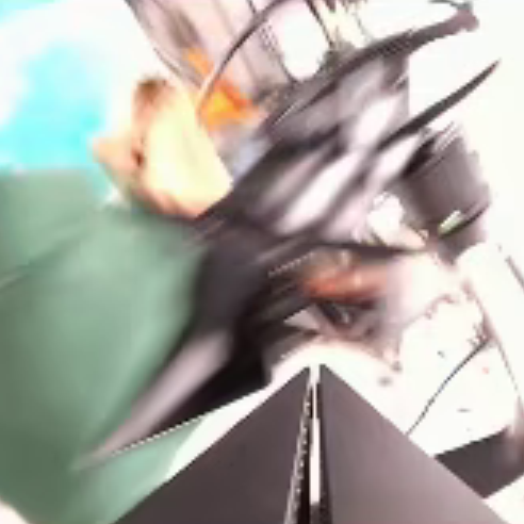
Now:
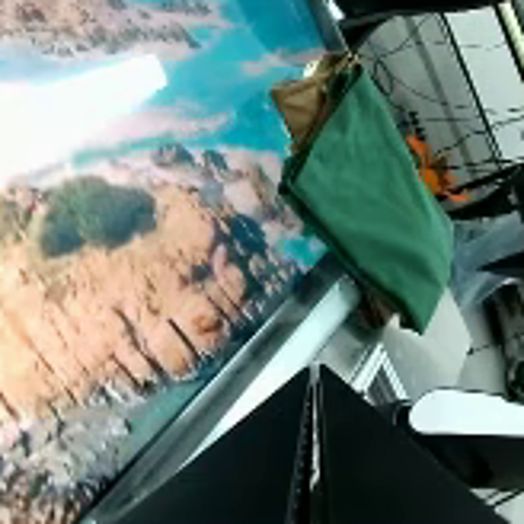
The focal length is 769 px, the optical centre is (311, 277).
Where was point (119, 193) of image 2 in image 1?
out of view
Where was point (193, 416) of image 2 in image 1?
out of view
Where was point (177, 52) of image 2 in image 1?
out of view
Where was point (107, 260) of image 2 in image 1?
out of view
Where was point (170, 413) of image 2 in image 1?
out of view
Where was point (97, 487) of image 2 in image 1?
out of view
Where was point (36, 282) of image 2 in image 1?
out of view
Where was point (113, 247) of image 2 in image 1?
out of view
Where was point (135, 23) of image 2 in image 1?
out of view
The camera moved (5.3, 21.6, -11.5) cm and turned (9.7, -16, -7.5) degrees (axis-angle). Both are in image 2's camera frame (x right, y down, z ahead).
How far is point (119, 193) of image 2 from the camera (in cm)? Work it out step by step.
Match in image 1: out of view, so can't triangulate
Estimated depth ≈ 64.0 cm
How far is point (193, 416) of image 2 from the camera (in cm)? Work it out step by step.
Match in image 1: out of view, so can't triangulate
Estimated depth ≈ 65.0 cm
